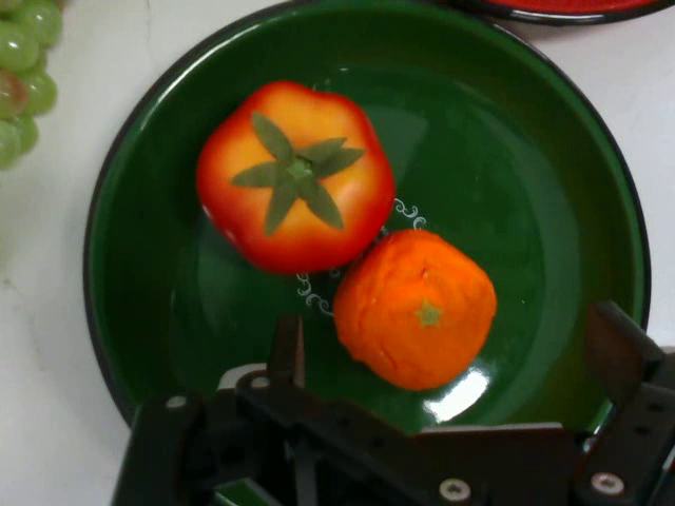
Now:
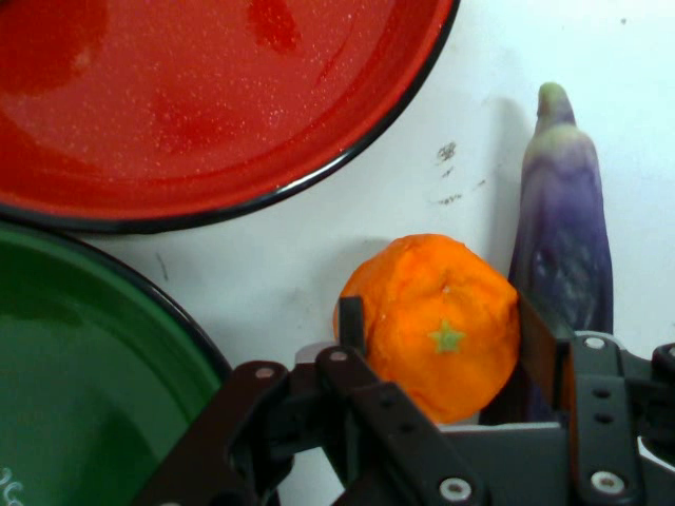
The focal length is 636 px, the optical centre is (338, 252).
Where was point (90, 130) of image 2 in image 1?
out of view
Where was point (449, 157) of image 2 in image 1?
out of view
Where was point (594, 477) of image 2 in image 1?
on the gripper
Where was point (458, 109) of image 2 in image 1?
out of view
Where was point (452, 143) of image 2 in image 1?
out of view
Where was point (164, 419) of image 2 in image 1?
[539, 183]
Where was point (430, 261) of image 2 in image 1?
moved
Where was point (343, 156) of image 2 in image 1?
out of view
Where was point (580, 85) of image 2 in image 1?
out of view
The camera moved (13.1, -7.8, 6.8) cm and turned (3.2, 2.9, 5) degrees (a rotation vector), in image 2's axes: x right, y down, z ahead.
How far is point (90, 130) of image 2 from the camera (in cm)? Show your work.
In image 1: out of view, so can't triangulate
Estimated depth ≈ 23.9 cm
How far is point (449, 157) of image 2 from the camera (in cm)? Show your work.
In image 1: out of view, so can't triangulate
Estimated depth ≈ 25.6 cm
